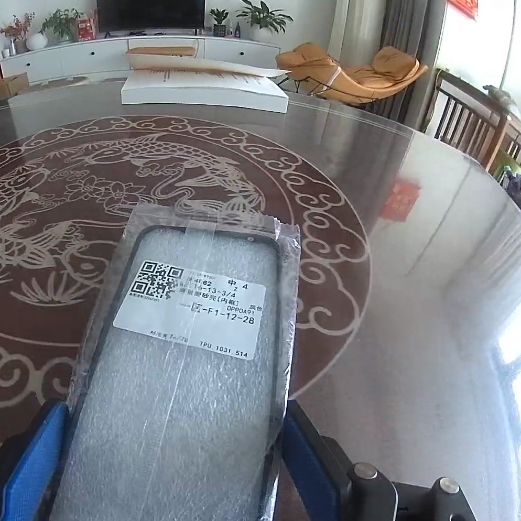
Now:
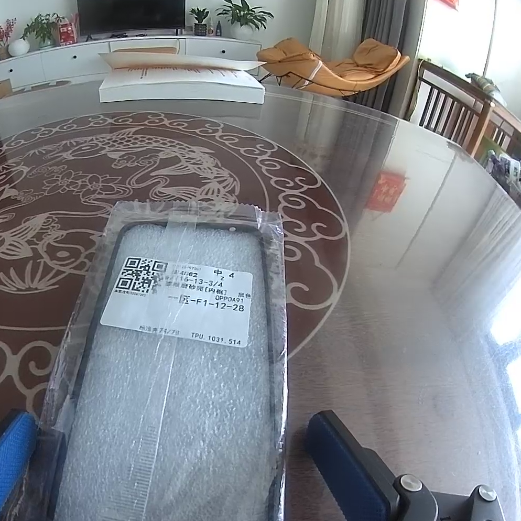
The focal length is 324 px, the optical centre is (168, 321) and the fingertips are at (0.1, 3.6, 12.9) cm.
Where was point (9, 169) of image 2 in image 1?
[29, 170]
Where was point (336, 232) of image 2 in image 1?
[359, 254]
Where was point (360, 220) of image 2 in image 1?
[373, 228]
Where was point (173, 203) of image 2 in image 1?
[197, 214]
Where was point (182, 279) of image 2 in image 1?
[196, 287]
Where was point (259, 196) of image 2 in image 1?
[284, 214]
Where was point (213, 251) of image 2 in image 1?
[229, 260]
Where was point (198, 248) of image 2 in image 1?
[215, 257]
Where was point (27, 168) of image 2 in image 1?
[48, 171]
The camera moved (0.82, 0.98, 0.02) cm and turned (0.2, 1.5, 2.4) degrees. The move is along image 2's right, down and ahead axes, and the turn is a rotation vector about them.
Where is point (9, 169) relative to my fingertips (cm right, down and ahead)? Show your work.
Match in image 1: (29, 170)
Lens distortion: too large to triangulate
Estimated depth ≈ 23.7 cm
Right of the camera ≈ -14.0 cm
Down from the camera ≈ -13.4 cm
Offset = (right, down, depth) - fingertips = (-14.0, -13.4, 23.7) - (0.1, 3.6, 12.9) = (-14.1, -17.0, 10.8) cm
Between the fingers? no
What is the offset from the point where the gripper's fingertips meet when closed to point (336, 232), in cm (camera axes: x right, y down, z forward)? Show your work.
Match in image 1: (359, 254)
Lens distortion: noticeable, but triangulation still works here
Without the rotation = (359, 254) rotated by (-0.2, -1.5, -2.4) degrees = (345, 249)
Disparity in y = 249 - 232 = 17 px
Pixels from centre = 249 - 321 = -72 px
Depth = (focal length · move down - pixels from centre · move ahead) / disparity = (324 · 0.98 - (-72) · 0.02) / 17 = (317.52 - (-1.44)) / 17 = 318.96 / 17 = 18.8 cm
Right of the camera ≈ 11.1 cm
Down from the camera ≈ -5.8 cm
Offset = (right, down, depth) - fingertips = (11.1, -5.8, 18.8) - (0.1, 3.6, 12.9) = (11.0, -9.4, 5.9) cm
Between the fingers? no
